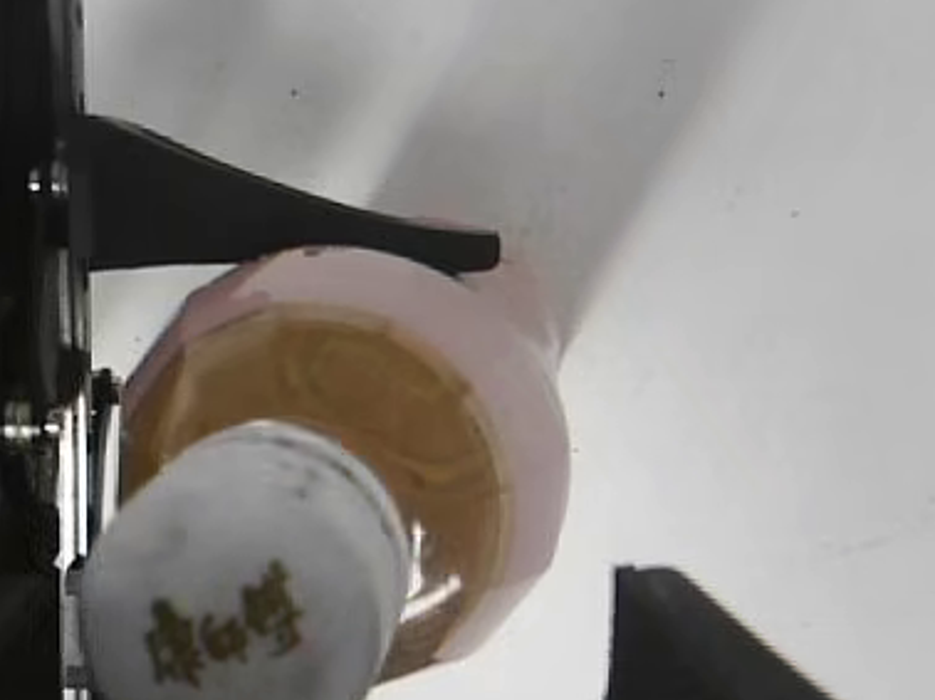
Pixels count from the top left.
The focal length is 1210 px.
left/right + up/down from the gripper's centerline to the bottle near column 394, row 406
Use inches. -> right: 0.3 inches, up: 0.5 inches
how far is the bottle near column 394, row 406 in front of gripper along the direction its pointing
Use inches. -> 1.3 inches
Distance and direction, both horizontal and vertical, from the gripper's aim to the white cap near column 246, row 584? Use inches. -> left: 0.3 inches, up: 0.5 inches
